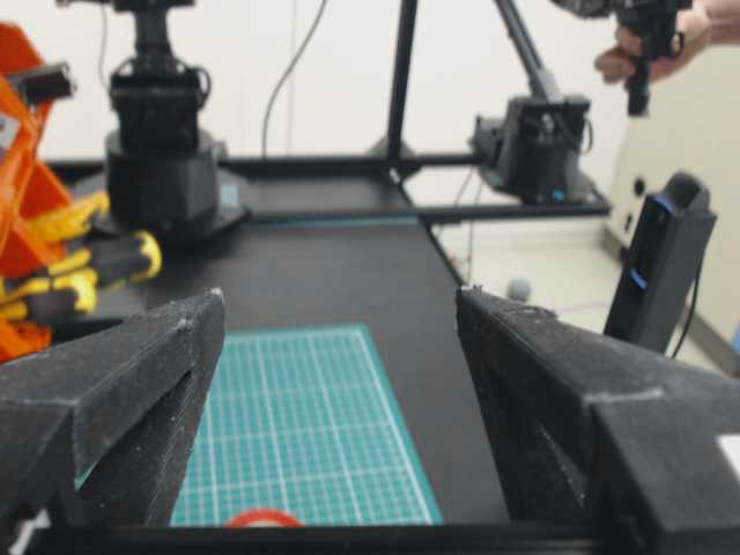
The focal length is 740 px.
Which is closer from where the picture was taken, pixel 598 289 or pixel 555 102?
pixel 555 102

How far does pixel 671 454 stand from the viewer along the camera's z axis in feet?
0.282

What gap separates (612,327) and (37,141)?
0.396m

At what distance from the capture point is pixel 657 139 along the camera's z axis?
2.098 metres

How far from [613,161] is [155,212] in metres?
1.820

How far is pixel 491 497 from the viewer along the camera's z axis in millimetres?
551

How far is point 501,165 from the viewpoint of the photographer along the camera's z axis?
0.963 meters

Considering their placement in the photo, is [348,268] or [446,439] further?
[348,268]

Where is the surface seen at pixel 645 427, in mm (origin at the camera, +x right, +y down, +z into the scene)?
(35, 19, 90)

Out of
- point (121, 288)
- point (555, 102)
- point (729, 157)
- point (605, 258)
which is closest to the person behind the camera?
point (121, 288)

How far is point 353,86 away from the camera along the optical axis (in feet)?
6.281

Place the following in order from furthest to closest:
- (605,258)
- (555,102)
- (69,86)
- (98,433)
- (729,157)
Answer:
(605,258) → (729,157) → (555,102) → (69,86) → (98,433)

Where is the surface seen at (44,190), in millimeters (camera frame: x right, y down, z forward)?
(-232, -62, 545)

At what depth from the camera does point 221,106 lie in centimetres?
184.9

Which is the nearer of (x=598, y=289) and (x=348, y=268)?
(x=348, y=268)

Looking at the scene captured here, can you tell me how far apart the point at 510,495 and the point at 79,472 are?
0.077m

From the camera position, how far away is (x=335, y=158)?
39.59 inches

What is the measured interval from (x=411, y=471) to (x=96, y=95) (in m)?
1.533

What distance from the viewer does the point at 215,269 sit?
30.99 inches

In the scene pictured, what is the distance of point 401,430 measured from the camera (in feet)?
1.983

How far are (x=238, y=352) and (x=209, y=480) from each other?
155 mm

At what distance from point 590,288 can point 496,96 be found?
61.3cm

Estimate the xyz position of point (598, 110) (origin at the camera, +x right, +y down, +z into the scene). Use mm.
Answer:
(715, -482, 2172)
